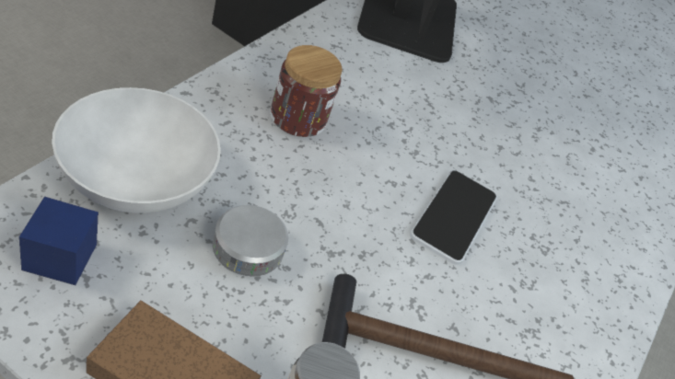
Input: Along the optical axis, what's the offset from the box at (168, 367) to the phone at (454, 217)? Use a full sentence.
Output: The phone at (454, 217) is more remote from the camera than the box at (168, 367) by 27.6 cm.
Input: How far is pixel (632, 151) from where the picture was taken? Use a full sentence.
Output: In camera coordinates, pixel (632, 151) has a depth of 121.4 cm.
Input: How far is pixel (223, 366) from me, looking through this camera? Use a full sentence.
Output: The camera sees pixel (223, 366) at a depth of 72.5 cm.
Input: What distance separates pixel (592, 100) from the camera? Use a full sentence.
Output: As far as I can tell, pixel (592, 100) is 128.7 cm from the camera.
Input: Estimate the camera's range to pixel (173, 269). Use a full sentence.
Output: The camera sees pixel (173, 269) at a depth of 82.4 cm.
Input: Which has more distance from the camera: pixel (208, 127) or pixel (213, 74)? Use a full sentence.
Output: Of pixel (213, 74) and pixel (208, 127), the one farther from the camera is pixel (213, 74).
